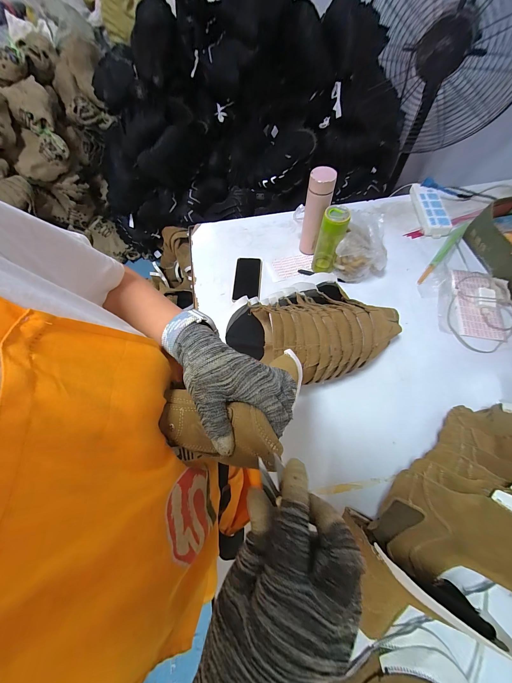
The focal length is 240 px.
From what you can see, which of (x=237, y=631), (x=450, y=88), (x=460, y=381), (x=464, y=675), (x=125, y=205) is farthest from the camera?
(x=125, y=205)

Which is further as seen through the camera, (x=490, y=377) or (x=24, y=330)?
(x=490, y=377)

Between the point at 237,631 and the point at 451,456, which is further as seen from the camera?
the point at 451,456

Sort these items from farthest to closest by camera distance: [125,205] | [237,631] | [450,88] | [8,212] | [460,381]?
[125,205]
[450,88]
[460,381]
[8,212]
[237,631]

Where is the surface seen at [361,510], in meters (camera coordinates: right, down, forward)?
(0.208, 0.335, 0.485)

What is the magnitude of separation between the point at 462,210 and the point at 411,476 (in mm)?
965

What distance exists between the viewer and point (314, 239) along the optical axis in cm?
73.9

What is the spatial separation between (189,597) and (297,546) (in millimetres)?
144

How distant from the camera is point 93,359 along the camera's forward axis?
18.7 cm

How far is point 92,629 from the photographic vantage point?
14.0 centimetres

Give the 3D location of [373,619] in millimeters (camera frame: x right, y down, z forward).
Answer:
(189, 446, 393)

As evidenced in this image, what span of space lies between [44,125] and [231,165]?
102.5cm

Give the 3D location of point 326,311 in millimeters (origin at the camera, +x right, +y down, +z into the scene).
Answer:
(144, -61, 504)

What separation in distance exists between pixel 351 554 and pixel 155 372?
0.691ft

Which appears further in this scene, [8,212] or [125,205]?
[125,205]

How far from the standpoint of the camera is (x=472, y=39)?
2.494 ft

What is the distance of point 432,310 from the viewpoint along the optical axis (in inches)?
27.25

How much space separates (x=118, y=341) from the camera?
0.216 m

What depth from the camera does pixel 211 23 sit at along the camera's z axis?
1.165 m

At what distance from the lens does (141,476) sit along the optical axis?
7.47 inches

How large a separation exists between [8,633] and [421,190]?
123.9 cm

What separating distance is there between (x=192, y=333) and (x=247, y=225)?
73.5 centimetres

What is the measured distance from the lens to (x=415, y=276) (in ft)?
2.440
